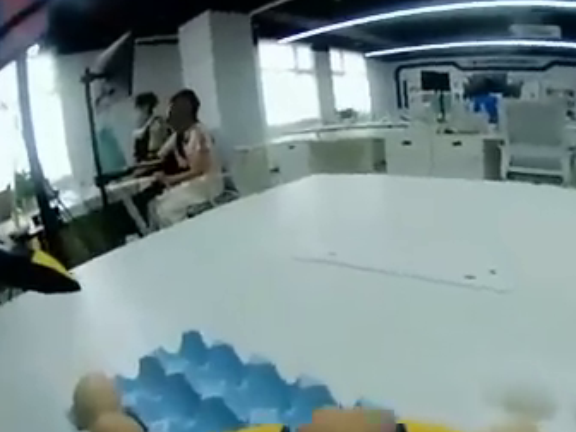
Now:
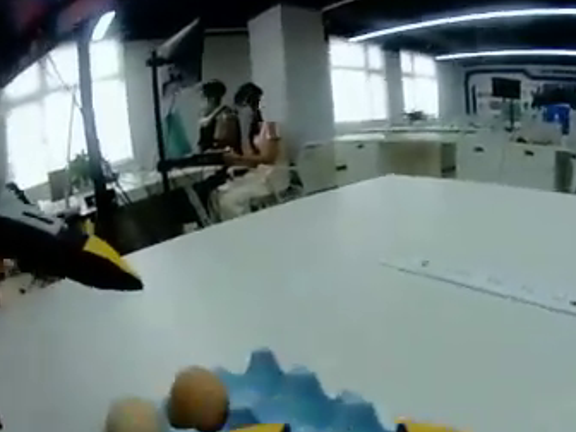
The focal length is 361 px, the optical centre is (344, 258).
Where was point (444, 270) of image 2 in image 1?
[341, 254]
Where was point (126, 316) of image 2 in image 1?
[85, 316]
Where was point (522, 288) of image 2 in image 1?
[404, 264]
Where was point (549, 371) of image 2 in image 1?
[413, 323]
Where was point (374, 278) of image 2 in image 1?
[283, 266]
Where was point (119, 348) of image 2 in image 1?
[82, 340]
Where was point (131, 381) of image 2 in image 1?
[95, 362]
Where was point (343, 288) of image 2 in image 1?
[257, 276]
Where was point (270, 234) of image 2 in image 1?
[200, 237]
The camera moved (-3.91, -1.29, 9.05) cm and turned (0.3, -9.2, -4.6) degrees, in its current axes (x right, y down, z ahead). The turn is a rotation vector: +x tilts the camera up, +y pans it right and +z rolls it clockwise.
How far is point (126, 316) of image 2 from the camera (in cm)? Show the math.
Match in image 1: (85, 316)
Lens distortion: too large to triangulate
Depth by eye ≈ 37.9 cm
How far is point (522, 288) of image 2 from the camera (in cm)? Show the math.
Match in image 1: (404, 264)
Lens distortion: too large to triangulate
Depth by eye ≈ 34.2 cm
